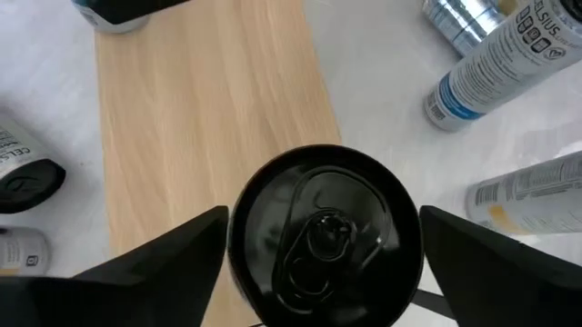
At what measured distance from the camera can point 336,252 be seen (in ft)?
0.323

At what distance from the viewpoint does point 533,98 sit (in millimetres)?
347

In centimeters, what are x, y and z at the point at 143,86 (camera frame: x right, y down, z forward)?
(-13.1, -6.9, 25.4)

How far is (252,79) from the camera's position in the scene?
0.872 feet

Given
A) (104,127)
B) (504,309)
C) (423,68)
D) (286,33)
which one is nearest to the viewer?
(504,309)

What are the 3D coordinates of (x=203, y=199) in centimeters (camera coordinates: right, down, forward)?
(-7.1, 2.6, 23.2)

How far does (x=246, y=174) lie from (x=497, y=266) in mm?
193

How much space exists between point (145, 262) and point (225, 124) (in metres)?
0.198

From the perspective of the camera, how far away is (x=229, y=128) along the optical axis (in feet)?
0.823

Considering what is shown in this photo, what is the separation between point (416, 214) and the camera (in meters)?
0.104

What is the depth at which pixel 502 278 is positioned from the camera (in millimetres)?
67

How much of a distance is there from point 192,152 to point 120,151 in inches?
2.23

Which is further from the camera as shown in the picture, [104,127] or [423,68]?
[423,68]

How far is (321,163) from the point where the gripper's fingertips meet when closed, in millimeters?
20

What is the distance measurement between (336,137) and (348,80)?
0.102 m

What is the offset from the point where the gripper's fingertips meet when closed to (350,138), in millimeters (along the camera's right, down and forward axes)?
(49, -48, 198)

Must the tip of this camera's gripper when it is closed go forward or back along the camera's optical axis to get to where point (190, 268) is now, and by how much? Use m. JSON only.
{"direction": "back", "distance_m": 0.033}

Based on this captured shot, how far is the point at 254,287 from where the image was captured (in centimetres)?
9.6

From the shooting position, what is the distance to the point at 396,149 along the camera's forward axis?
1.019ft

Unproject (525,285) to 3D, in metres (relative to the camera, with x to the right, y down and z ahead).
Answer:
(0.049, 0.025, 0.062)

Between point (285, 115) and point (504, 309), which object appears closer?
point (504, 309)

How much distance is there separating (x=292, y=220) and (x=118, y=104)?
22.0 cm

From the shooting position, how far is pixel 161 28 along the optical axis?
10.72 inches

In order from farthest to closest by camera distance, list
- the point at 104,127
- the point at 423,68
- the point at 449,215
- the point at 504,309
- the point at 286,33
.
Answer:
1. the point at 423,68
2. the point at 286,33
3. the point at 104,127
4. the point at 449,215
5. the point at 504,309

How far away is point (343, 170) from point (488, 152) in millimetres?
292

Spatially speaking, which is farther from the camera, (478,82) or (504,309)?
(478,82)

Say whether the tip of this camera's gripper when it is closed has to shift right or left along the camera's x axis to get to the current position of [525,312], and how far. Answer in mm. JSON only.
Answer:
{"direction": "right", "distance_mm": 39}
